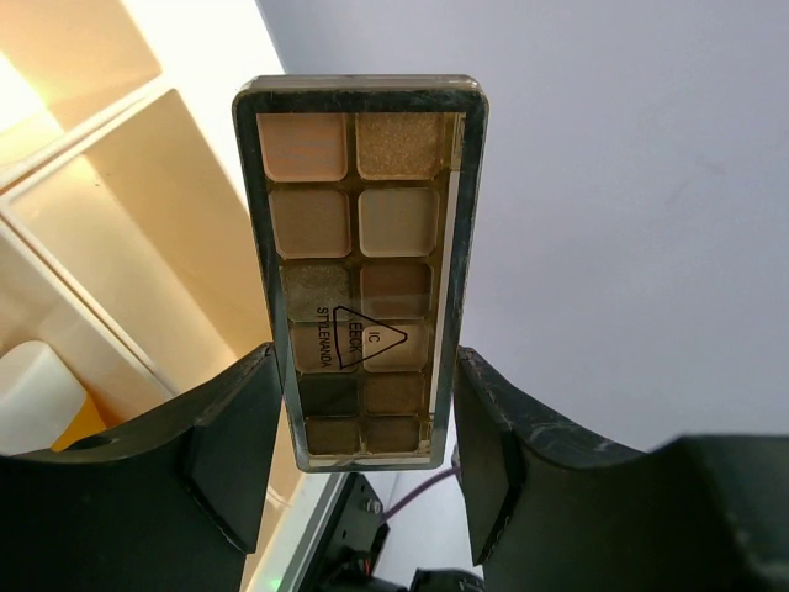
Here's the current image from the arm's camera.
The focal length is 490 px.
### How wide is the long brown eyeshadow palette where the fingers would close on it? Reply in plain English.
Probably around 5.0 centimeters.

